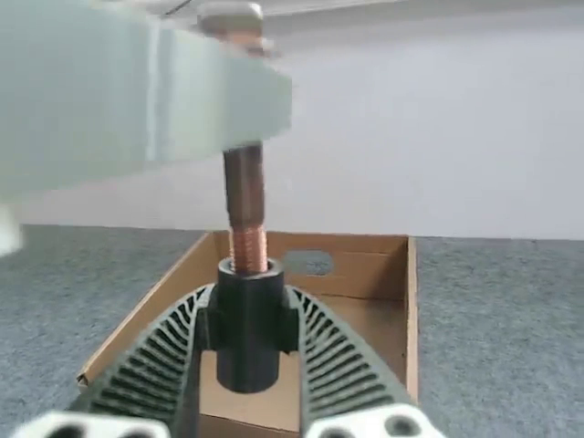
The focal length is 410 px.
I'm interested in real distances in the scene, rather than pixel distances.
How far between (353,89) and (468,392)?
1.014 feet

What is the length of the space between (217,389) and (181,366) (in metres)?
0.231

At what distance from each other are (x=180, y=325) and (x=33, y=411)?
0.919ft

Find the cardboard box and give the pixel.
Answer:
(408,275)

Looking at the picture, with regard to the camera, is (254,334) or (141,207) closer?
(254,334)

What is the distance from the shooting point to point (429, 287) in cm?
39.7

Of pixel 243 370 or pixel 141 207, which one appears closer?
pixel 243 370

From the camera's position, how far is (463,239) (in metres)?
0.476

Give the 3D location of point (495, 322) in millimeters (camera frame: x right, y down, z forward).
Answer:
(163, 86, 344)

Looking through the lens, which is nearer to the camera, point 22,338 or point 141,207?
point 22,338

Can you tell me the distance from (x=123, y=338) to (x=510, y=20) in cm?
41.2

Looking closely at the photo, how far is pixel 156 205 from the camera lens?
568 mm

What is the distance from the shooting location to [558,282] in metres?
0.384

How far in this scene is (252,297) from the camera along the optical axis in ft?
0.359

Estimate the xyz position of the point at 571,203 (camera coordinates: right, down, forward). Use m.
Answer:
(0.285, -0.017, 0.430)

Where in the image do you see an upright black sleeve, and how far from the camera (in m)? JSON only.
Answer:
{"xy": [247, 340], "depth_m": 0.112}

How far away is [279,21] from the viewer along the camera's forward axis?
0.433 metres

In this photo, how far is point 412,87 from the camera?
425 mm

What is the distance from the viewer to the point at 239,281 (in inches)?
4.27
